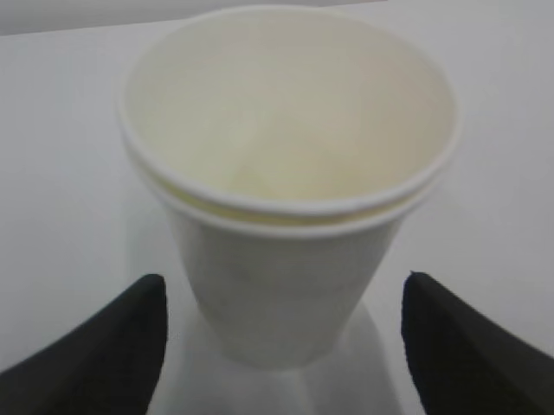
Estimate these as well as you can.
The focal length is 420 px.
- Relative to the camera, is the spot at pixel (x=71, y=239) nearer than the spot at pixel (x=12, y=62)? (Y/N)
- Y.
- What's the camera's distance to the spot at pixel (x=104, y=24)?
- It's roughly 31.6cm from the lens.
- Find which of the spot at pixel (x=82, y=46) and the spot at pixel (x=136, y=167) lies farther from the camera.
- Farther: the spot at pixel (x=82, y=46)
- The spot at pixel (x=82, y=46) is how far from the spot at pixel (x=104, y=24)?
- About 4.6cm, straight-line.
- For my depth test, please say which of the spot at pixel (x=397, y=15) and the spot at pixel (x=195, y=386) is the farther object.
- The farther one is the spot at pixel (x=397, y=15).
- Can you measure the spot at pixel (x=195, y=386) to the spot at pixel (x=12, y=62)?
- Looks like 23.3cm.
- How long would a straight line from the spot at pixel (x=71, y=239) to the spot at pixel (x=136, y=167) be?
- ~4.3cm
